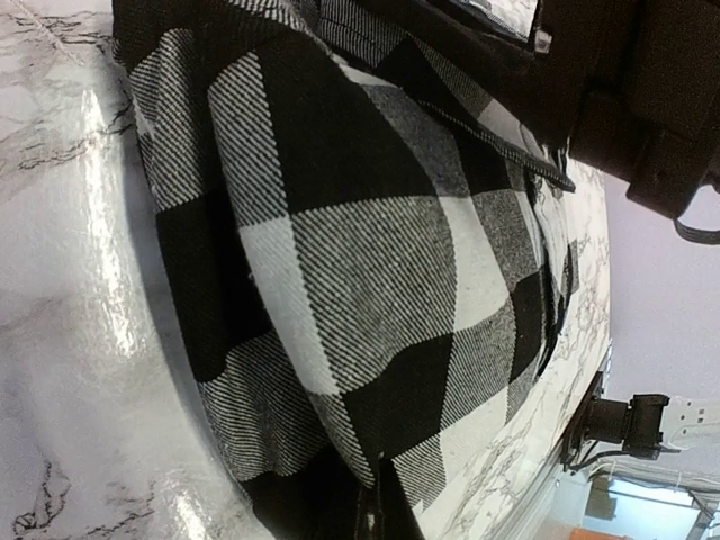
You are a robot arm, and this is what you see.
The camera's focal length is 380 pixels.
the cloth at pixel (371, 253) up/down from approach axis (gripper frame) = 59 millimetres up.
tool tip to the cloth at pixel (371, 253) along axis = 9 millimetres.
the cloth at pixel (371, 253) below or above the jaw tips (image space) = Above.
